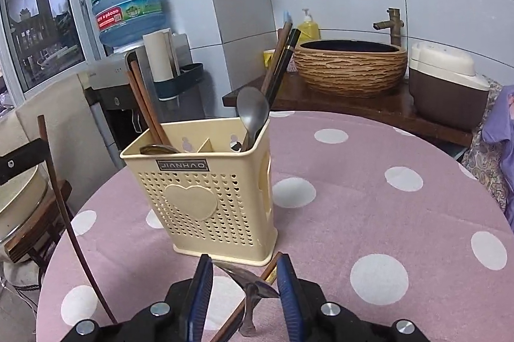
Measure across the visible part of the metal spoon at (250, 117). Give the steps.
Actual span: about 2.5 cm
Endpoints: (240, 119), (268, 116)
Span in pixels = sqrt((268 - 240)^2 + (119 - 116)^2) = 28 px
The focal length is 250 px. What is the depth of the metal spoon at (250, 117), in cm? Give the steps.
Distance = focal length * actual span / span in pixels = 250 * 2.5 / 28 = 22.3 cm
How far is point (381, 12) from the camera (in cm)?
68.8
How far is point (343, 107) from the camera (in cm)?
61.6
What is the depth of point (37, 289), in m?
0.458
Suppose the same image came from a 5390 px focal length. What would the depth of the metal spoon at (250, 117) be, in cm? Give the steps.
Distance = focal length * actual span / span in pixels = 5390 * 2.5 / 28 = 481.2 cm
